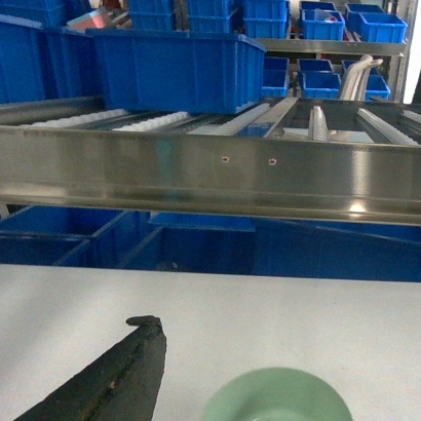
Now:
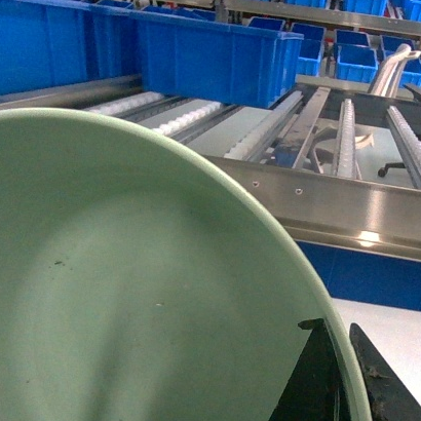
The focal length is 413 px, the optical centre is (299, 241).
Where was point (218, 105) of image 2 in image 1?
[184, 114]
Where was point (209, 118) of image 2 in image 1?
[176, 125]
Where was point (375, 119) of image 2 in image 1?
[347, 123]
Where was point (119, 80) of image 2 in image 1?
[79, 99]
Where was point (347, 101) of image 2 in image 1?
[316, 107]
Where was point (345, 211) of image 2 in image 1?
[325, 177]
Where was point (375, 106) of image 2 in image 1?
[344, 110]
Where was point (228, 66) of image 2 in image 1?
[191, 74]
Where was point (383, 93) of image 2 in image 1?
[351, 99]
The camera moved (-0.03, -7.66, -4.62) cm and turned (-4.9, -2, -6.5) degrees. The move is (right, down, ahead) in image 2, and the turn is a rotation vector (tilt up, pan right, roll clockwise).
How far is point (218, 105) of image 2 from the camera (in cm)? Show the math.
In image 1: (184, 114)
Lens distortion: small
Corrected for the turn = (184, 114) rotated by (4.9, 2, 6.5) degrees = (213, 64)
Shift in y = 64 - 105 = -41 px
Pixels from centre = 64 - 241 = -177 px
Depth = (focal length * move down - pixels from centre * move ahead) / shift = (413 * (-7.66) - (-177) * (-4.62)) / (-41) = (-3163.58 - 817.74) / (-41) = -3981.32 / (-41) = 97.1 cm
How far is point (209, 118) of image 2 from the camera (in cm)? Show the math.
In image 1: (176, 125)
Lens distortion: small
Corrected for the turn = (176, 125) rotated by (4.9, 2, 6.5) degrees = (204, 74)
Shift in y = 74 - 118 = -44 px
Pixels from centre = 74 - 241 = -167 px
Depth = (focal length * move down - pixels from centre * move ahead) / shift = (413 * (-7.66) - (-167) * (-4.62)) / (-44) = (-3163.58 - 771.54) / (-44) = -3935.12 / (-44) = 89.4 cm
